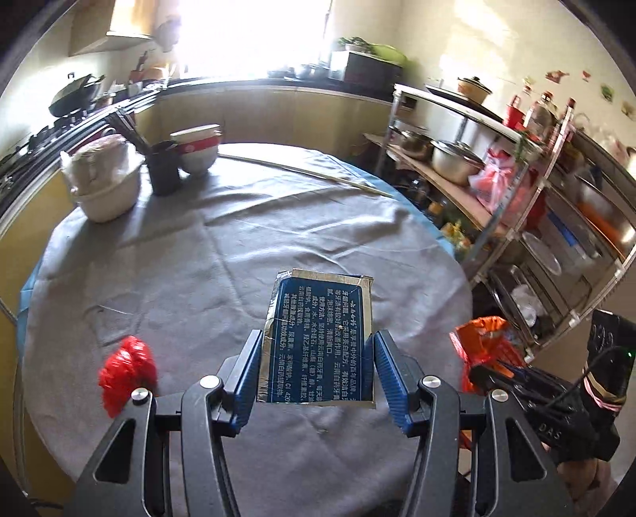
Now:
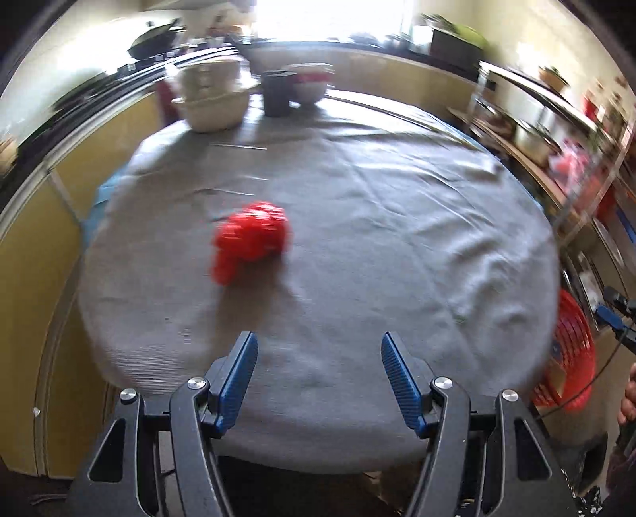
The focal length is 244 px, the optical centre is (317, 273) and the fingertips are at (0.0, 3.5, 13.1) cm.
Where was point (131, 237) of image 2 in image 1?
[50, 356]
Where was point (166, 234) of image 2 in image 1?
[74, 356]
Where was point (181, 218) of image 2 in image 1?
[81, 339]
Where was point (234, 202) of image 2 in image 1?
[118, 322]
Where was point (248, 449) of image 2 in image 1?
out of view
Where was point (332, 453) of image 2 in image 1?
out of view
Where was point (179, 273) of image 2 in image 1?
[89, 396]
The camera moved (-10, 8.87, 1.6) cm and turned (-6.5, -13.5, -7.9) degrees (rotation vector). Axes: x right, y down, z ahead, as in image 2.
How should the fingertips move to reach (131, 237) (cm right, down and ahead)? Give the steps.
In image 1: (50, 356)
Lens distortion: too large to triangulate
Depth by eye ≈ 23.9 cm
Right of the camera ≈ -23.3 cm
Down from the camera ≈ -4.5 cm
From the fingertips = (right, down, depth) - fingertips = (-23.3, -4.5, 23.9) - (0.0, 3.5, 13.1) = (-23.3, -8.0, 10.8) cm
Between the fingers? no
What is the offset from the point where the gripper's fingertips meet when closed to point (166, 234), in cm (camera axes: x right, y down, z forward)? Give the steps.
In image 1: (74, 356)
Lens distortion: too large to triangulate
Depth by eye ≈ 24.4 cm
Right of the camera ≈ -17.7 cm
Down from the camera ≈ -4.5 cm
From the fingertips = (right, down, depth) - fingertips = (-17.7, -4.5, 24.4) - (0.0, 3.5, 13.1) = (-17.7, -8.0, 11.3) cm
Between the fingers? no
